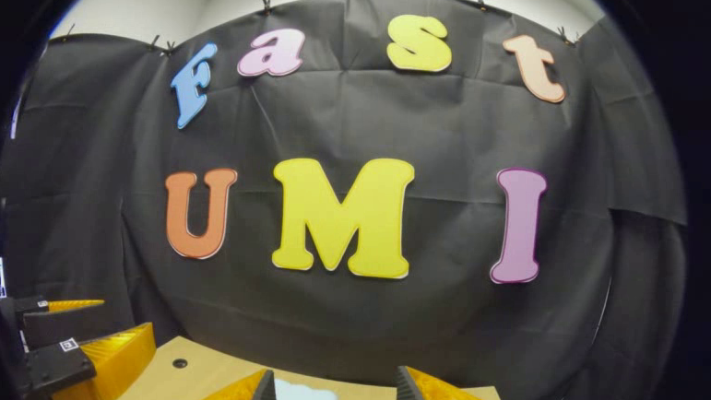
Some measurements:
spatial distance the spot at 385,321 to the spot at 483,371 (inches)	14.0
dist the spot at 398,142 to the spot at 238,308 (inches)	27.9
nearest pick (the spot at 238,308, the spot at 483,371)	spot at 483,371
